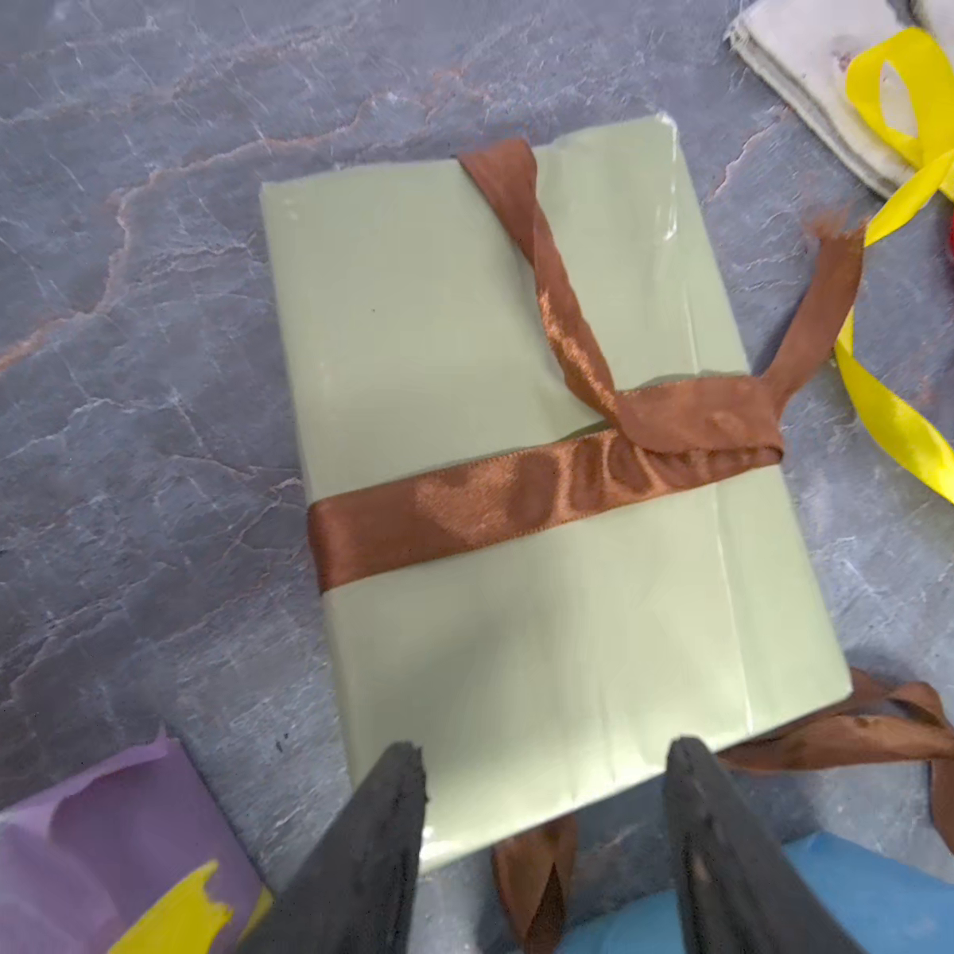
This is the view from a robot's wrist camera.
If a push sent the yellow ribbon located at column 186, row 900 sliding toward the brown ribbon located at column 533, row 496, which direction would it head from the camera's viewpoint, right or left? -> right
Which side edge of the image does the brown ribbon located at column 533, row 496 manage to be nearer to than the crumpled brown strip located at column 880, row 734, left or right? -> left
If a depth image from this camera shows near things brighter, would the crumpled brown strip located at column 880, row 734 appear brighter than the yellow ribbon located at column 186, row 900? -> no
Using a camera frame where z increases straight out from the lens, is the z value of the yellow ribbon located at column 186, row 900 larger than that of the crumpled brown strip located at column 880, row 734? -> no
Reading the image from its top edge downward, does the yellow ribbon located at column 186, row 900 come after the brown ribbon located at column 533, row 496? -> yes
